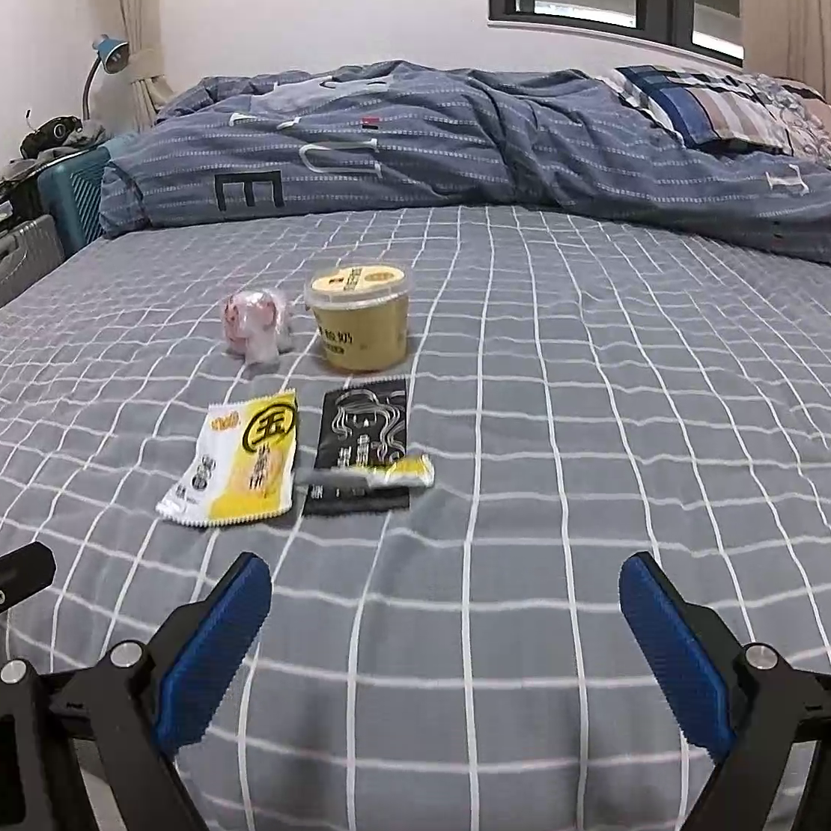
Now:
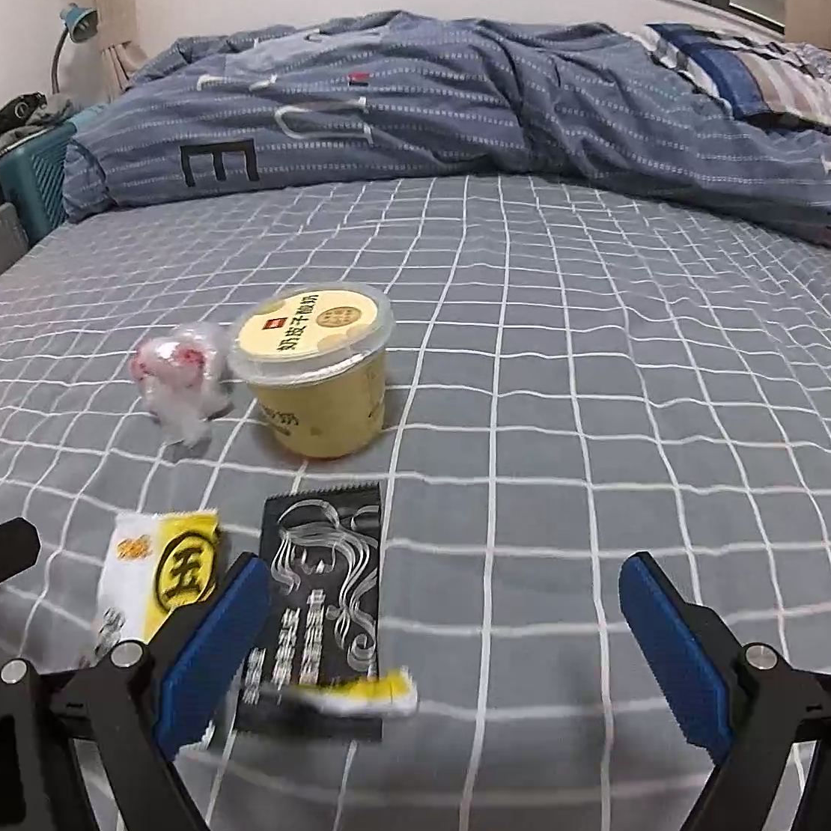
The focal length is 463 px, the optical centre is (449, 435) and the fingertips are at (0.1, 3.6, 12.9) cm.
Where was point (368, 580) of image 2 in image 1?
[399, 426]
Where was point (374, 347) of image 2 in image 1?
[404, 292]
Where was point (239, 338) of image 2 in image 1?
[313, 287]
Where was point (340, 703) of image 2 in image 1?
[383, 477]
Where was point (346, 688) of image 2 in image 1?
[386, 468]
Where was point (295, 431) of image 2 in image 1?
[348, 348]
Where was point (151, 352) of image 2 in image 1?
[242, 299]
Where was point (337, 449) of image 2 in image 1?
[375, 364]
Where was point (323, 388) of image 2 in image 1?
[372, 312]
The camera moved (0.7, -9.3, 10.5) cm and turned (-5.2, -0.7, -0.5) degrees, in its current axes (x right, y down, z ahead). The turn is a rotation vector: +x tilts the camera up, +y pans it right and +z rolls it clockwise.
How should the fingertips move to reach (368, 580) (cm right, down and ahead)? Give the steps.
Match in image 1: (399, 426)
Lens distortion: small
With the camera's turn undone = (399, 426) rotated by (5.2, 0.7, 0.5) degrees = (405, 383)
Parallax in y = 383 - 580 = -197 px
Pixels from centre = 383 - 435 = -52 px
Depth = (focal length * move down - pixels from centre * move ahead) / parallax = (463 * (-9.3) - (-52) * 10.5) / (-197) = (-4305.9 - (-546)) / (-197) = -3759.9 / (-197) = 19.1 cm
Right of the camera ≈ -3.5 cm
Down from the camera ≈ 6.2 cm
Offset = (right, down, depth) - fingertips = (-3.5, 6.2, 19.1) - (0.1, 3.6, 12.9) = (-3.6, 2.6, 6.2) cm
If I closed now, would that point be between the fingertips? no
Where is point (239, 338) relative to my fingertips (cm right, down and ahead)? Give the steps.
Match in image 1: (313, 287)
Lens distortion: too large to triangulate
Depth by eye ≈ 20.8 cm
Right of the camera ≈ -10.4 cm
Down from the camera ≈ -4.8 cm
Offset = (right, down, depth) - fingertips = (-10.4, -4.8, 20.8) - (0.1, 3.6, 12.9) = (-10.5, -8.4, 7.9) cm
If I closed now, would that point be between the fingertips? no
